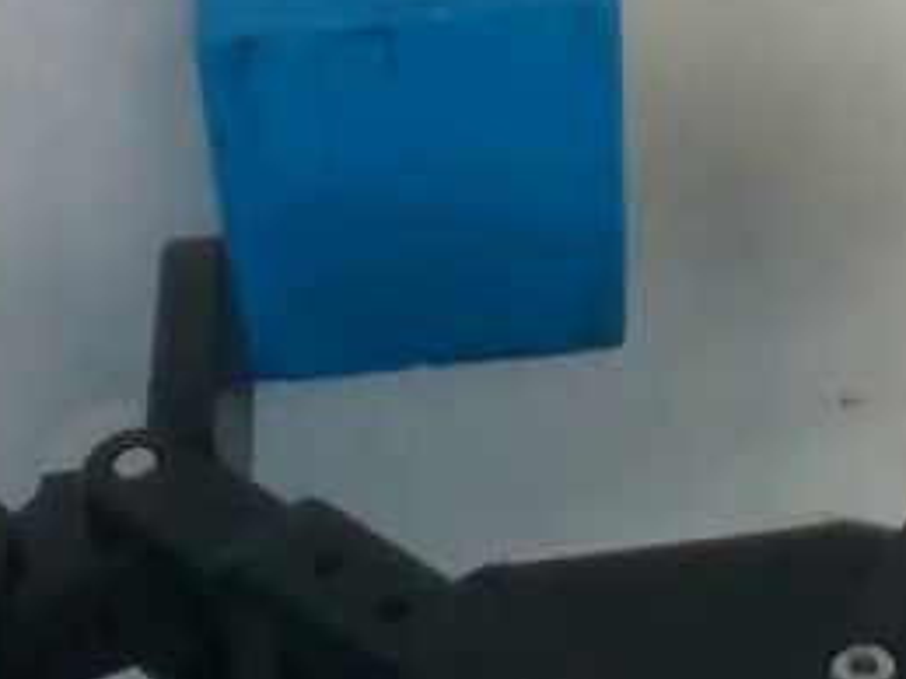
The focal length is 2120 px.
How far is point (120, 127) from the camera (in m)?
0.300
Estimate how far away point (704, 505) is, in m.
0.345
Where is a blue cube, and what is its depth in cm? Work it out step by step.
Position in the image: (407, 26)
Endpoints: (208, 122), (619, 81)
Span in the image = √((619 − 208)² + (122 − 81)²) = 413 px
True span ≈ 4.7 cm
Distance from the camera = focal length × true span ÷ span in the image = 2120 × 4.7 ÷ 413 = 24.1 cm
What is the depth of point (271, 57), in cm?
23.9
